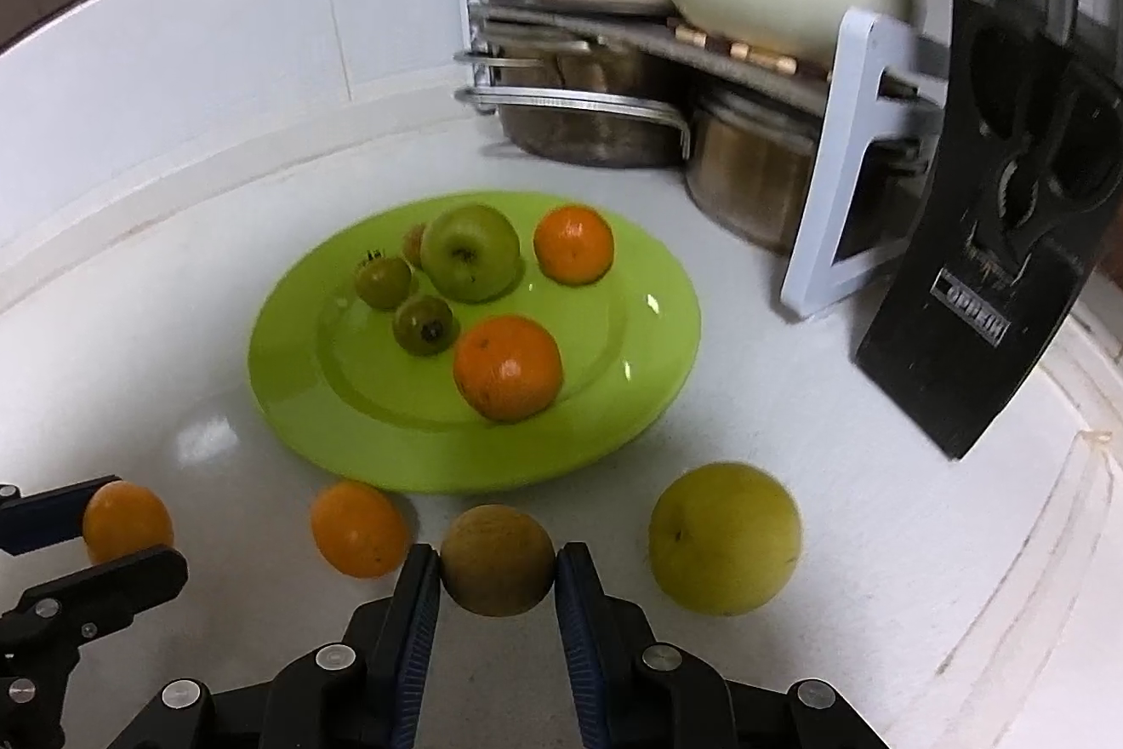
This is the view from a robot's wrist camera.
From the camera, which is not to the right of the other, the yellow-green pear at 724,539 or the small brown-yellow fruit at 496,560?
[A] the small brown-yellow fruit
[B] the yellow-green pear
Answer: A
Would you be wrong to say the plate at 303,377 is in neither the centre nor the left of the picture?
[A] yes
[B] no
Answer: A
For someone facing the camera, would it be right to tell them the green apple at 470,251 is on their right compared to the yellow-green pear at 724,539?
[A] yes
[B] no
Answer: A
